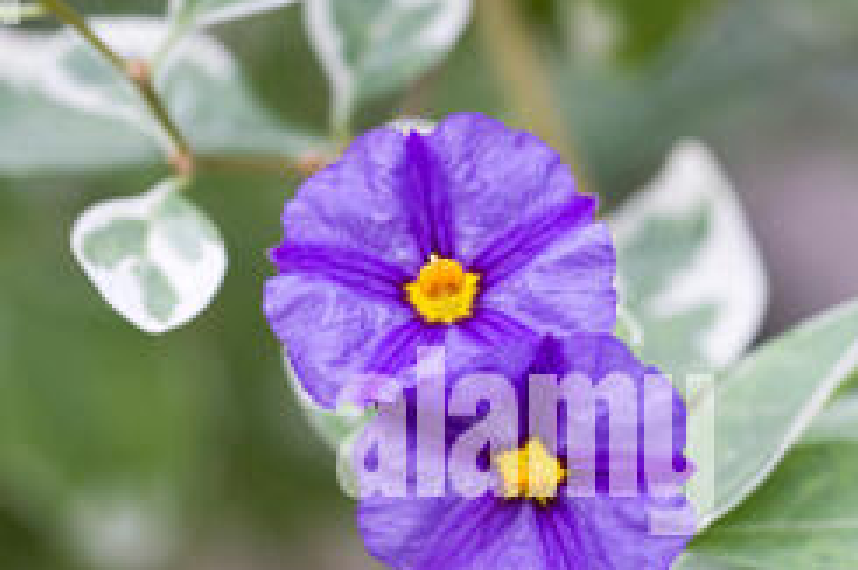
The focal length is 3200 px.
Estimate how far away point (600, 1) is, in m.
0.346
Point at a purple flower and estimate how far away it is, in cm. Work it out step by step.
Position in the image: (436, 257)
Opposite edges: (264, 305), (593, 211)
Apparent span = √((593 − 264)² + (305 − 211)²) = 342 px
Real span ≈ 2.4 cm
Distance from the camera = focal length × real span / apparent span = 3200 × 2.4 / 342 = 22.5 cm
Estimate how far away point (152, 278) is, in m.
0.239
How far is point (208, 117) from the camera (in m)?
0.274
